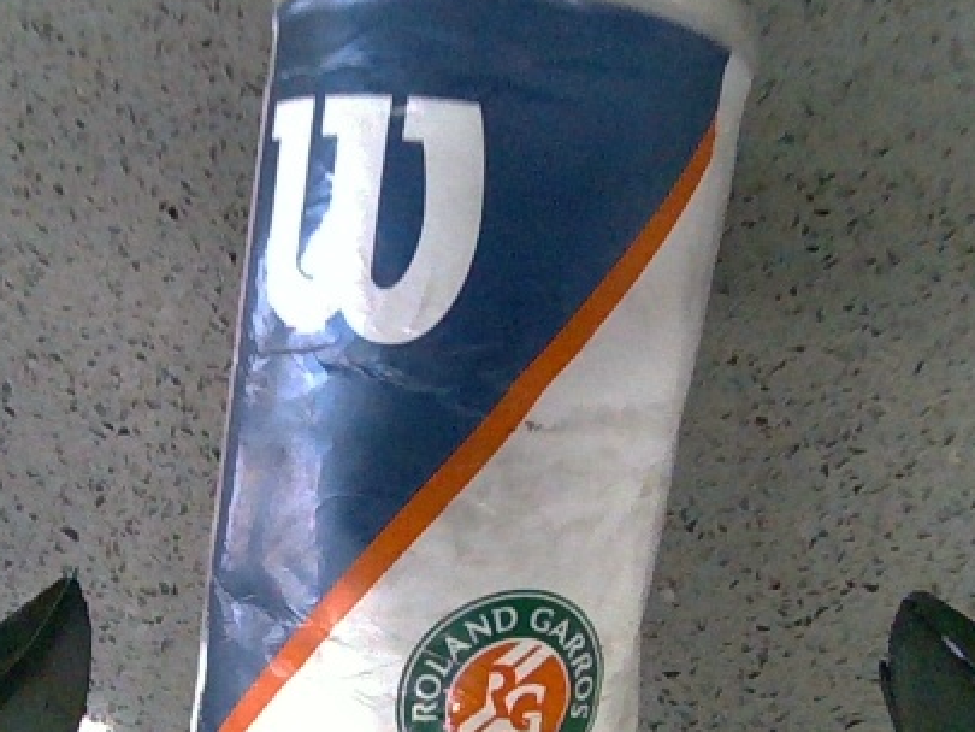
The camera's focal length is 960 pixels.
The lateral offset of the tennis can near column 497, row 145 from the gripper fingertips is 4 mm to the right.
The axial distance from the jaws to the tennis can is 35 mm.
